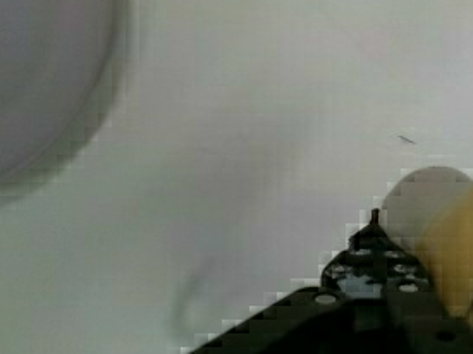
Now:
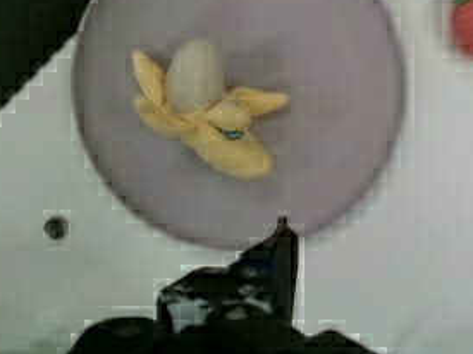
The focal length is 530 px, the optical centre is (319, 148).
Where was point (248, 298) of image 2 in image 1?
on the gripper
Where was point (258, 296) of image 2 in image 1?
on the gripper
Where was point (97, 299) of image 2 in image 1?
out of view
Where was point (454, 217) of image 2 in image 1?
out of view
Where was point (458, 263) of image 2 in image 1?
out of view
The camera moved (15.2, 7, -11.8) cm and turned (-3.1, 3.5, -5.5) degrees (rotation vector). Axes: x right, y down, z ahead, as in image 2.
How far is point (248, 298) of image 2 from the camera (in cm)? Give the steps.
Match in image 1: it moves with the camera, so can't triangulate
Depth ≈ 10.9 cm
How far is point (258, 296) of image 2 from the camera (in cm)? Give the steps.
Match in image 1: it moves with the camera, so can't triangulate
Depth ≈ 11.0 cm
